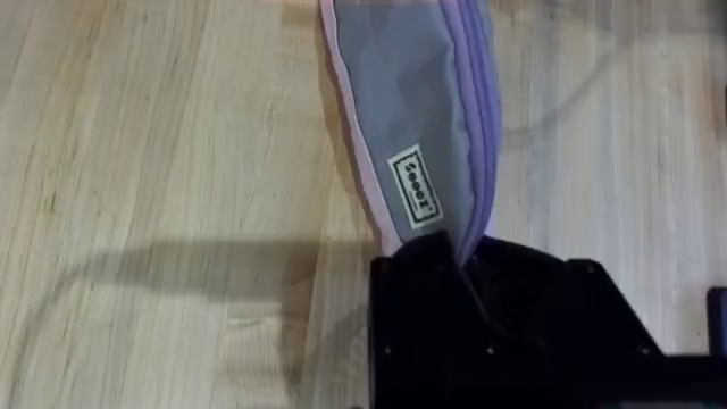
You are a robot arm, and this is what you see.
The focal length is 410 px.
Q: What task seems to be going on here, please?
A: The gripper seems to be picking up or moving a fabric pouch.
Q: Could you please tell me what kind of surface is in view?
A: A light wood-grain surface
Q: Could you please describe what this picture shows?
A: A grey and lavender fabric pouch with a small printed label is at the tips of a black gripper, above a light wood-grain surface with shadows across it.
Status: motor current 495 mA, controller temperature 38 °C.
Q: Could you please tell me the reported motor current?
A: 495 mA
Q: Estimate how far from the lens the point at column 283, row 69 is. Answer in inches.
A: 10.5
